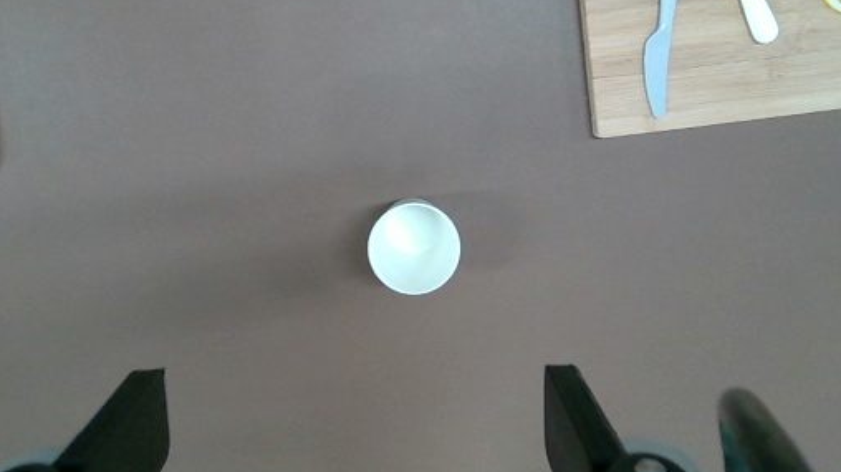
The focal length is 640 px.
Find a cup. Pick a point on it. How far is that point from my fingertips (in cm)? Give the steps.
Where the fingertips would meet: pixel (355, 376), depth ≈ 16.4 cm
Cup: pixel (414, 240), depth ≈ 54.0 cm
Forward = object depth - fingertip depth = 54.0 - 16.4 = 37.6 cm
Right of the fingertips ≈ 2.5 cm
Down from the fingertips ≈ 2.2 cm
Total distance = √(forward² + right² + down²) = √(37.6² + 2.5² + 2.2²) = 37.7 cm
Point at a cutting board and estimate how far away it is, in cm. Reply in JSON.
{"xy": [830, 62], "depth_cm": 57.7}
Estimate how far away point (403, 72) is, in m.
0.59
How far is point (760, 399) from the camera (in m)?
0.61
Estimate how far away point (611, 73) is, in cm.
57.5
